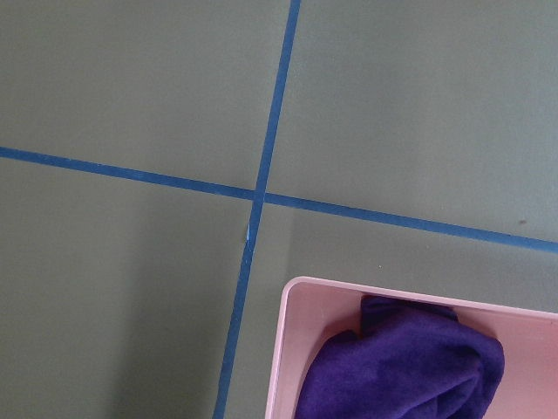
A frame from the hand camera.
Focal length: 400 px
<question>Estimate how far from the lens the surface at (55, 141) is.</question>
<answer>40.7 cm.</answer>
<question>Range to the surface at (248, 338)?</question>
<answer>38.6 cm.</answer>
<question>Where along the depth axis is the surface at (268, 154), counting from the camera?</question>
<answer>40.9 cm.</answer>
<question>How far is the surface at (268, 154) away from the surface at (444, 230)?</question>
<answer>19.2 cm.</answer>
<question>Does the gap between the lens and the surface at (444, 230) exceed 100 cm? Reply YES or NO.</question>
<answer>NO.</answer>
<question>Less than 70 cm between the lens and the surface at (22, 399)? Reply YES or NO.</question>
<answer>YES.</answer>
